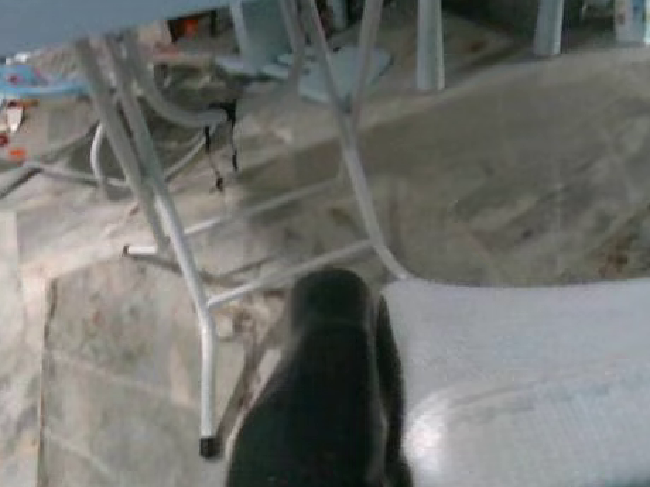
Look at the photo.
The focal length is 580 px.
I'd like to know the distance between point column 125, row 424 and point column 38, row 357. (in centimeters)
27.0 cm
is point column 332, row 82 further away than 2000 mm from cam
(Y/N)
N
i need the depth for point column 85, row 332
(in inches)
45.5 in
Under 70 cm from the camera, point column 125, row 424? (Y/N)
N
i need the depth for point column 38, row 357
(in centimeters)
112.2 cm
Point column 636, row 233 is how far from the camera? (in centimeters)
119.2 cm
